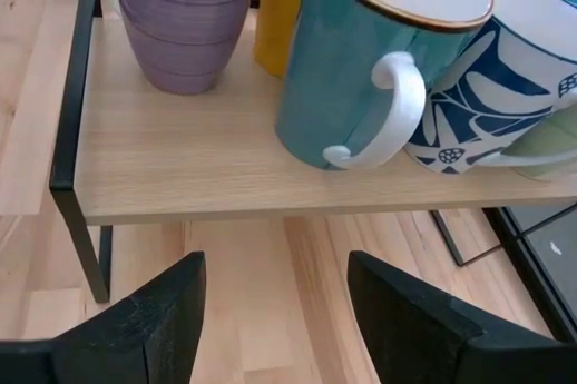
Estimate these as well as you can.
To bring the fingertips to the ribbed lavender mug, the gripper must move 5.0 cm to the left, 7.5 cm up and 14.8 cm forward.
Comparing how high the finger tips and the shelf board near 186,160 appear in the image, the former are lower.
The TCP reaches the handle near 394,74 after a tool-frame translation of 5.8 cm to the right, 5.3 cm up and 8.1 cm forward.
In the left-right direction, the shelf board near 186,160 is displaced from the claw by 5.2 cm to the left.
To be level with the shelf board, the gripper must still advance 13.9 cm.
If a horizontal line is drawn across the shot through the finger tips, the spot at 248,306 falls below it.
